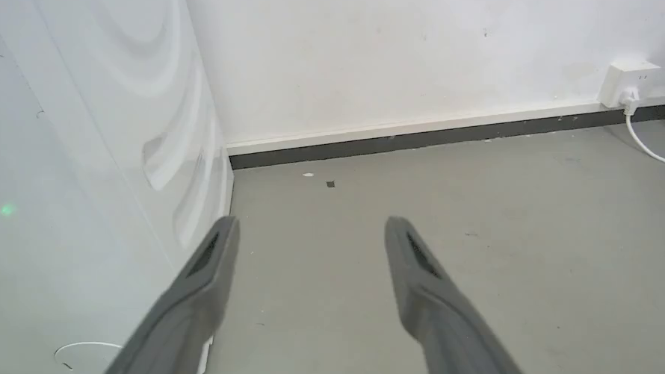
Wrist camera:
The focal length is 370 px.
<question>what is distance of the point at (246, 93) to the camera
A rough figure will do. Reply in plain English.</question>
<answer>In this image, the depth of the point at (246, 93) is roughly 30 in.</answer>
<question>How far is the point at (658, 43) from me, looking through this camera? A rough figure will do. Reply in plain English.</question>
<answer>The estimated depth of the point at (658, 43) from the camera is 32 in.</answer>
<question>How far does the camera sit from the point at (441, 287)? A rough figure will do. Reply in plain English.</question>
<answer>From the lens, the point at (441, 287) is about 3 in away.</answer>
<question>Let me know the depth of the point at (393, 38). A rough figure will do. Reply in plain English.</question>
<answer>Along the camera's viewing axis, the point at (393, 38) is 29 in out.</answer>
